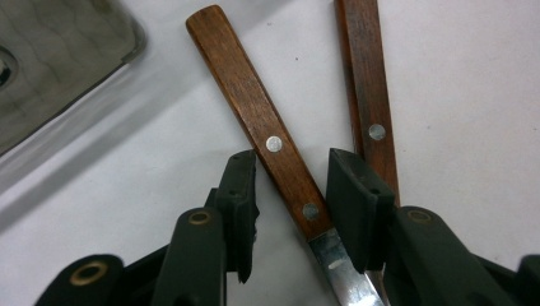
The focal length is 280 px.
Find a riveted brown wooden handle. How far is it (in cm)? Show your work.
Pixel: (210, 29)
Edges: (244, 131), (277, 113)
Span in the image = sqrt((277 - 244)^2 + (131 - 113)^2) = 38 px
Real span: about 1.4 cm
Depth = focal length * real span / span in the image = 280 * 1.4 / 38 = 10.3 cm
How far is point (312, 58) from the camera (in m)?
0.114
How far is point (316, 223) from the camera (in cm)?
9.8
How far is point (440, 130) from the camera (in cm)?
11.0
